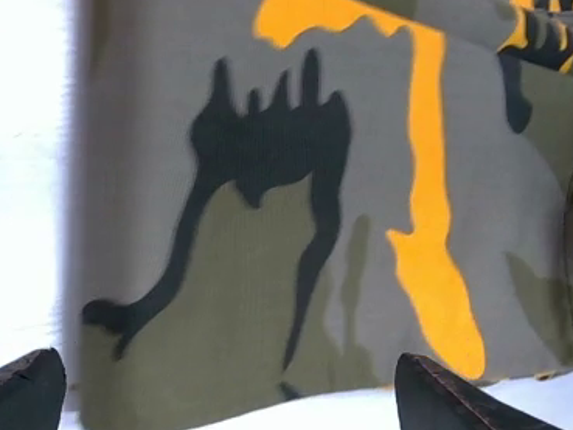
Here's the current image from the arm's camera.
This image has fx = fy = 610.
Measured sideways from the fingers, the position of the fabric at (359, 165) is 6.0 cm to the right.
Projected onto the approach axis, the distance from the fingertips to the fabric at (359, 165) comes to 16.7 cm.
